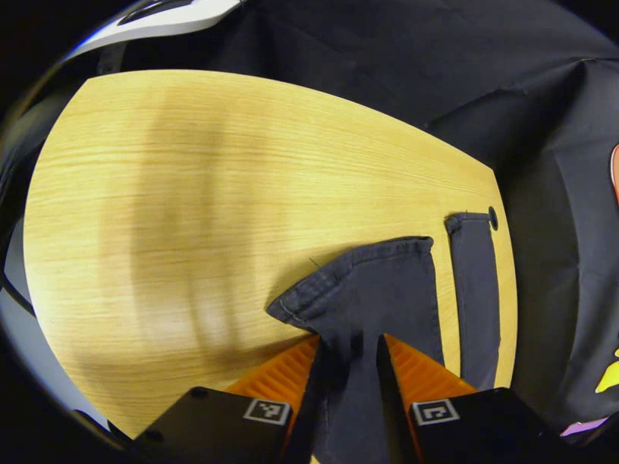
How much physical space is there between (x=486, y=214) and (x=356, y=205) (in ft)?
1.035

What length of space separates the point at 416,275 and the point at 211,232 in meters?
0.186

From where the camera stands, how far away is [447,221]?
0.271 metres

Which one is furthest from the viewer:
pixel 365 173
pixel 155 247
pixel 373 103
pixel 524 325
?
pixel 373 103

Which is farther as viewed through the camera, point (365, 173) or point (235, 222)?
point (365, 173)

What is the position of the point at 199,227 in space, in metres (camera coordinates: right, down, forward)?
(-0.068, -0.004, 0.137)

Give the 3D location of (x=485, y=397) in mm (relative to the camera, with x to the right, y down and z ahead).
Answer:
(59, 68, 49)

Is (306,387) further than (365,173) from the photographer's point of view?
No

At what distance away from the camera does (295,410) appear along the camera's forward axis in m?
0.065

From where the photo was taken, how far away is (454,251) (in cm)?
26.4

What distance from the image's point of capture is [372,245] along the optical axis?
0.190 metres

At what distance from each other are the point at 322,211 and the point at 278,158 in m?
0.057

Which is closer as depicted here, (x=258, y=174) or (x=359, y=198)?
(x=258, y=174)

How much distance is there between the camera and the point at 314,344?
13.1 centimetres

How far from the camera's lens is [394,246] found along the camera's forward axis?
203 millimetres

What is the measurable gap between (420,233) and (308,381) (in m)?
0.208

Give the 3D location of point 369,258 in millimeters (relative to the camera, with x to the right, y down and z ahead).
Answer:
(47, 24, 186)

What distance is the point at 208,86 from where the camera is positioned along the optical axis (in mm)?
151

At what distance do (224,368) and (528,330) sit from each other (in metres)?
0.690

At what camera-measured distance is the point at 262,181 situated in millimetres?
164

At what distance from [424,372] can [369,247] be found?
4.66 inches

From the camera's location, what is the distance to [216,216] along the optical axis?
0.144m

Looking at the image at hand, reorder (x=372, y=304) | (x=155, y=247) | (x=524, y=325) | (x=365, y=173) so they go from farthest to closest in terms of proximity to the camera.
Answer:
(x=524, y=325), (x=365, y=173), (x=372, y=304), (x=155, y=247)
